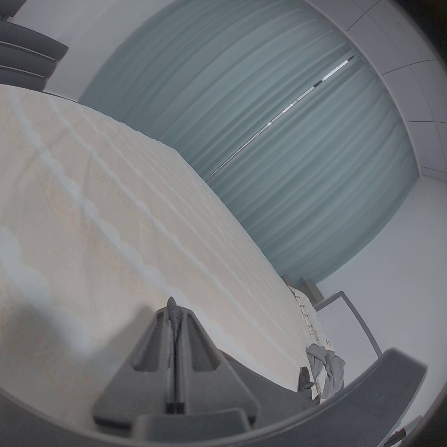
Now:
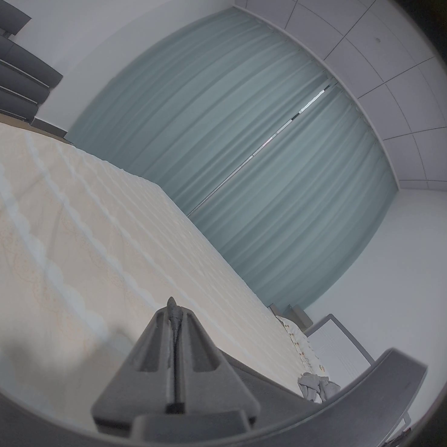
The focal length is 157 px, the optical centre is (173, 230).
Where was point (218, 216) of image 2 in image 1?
[236, 182]
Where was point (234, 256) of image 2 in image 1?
[251, 223]
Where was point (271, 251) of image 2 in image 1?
[288, 220]
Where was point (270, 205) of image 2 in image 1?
[290, 173]
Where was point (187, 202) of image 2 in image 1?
[207, 165]
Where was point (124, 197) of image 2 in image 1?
[145, 155]
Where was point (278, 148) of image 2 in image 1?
[300, 115]
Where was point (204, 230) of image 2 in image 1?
[221, 196]
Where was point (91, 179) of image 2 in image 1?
[113, 137]
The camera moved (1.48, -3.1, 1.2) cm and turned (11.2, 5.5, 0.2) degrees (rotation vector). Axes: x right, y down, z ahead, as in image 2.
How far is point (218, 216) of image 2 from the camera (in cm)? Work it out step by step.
Same point in image 1: (236, 182)
Lens distortion: small
Corrected for the turn = (236, 182) rotated by (-11.2, -5.5, -0.2) degrees = (217, 215)
Parallax in x = 217 - 218 = -1 px, too small to triangulate
Depth ≈ 130.9 cm
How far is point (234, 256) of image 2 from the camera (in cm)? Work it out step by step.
Same point in image 1: (251, 223)
Lens distortion: too large to triangulate
Depth ≈ 134.1 cm
